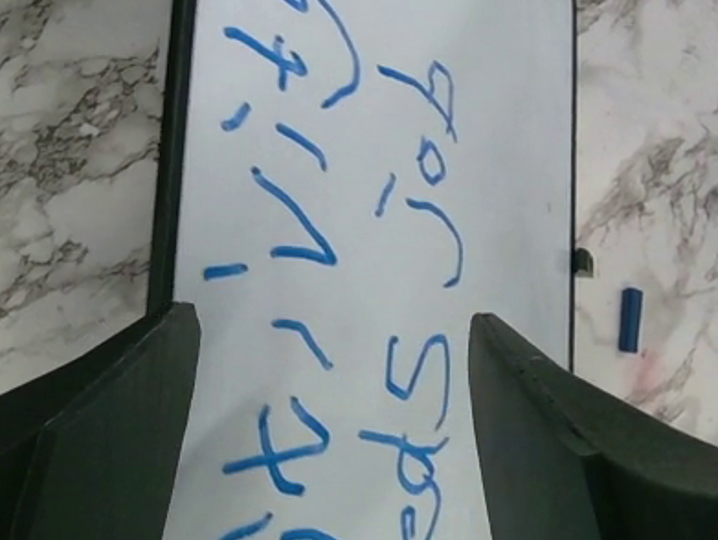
How far do you reckon the board seen at [498, 30] is from point [388, 296]? Give it in cm. Roughly is fine. Say it as you would aloud.

Sixteen centimetres

How far do you reckon point [707, 223] is from point [85, 294]? Give it in cm. Roughly is fine. Say it as you would aloud.

Forty-two centimetres

How far do you reckon point [362, 221] is from point [709, 461]? Give it in cm. Roughly is fine. Say it as you would aloud.

Eighteen centimetres

How far do you reckon point [111, 416] is from point [489, 355]? Give it in cm. Roughly is fine. Say it as you would aloud.

Six centimetres

Has point [489, 355] got more than 10 centimetres of space between it and the camera? (yes/no)

Yes

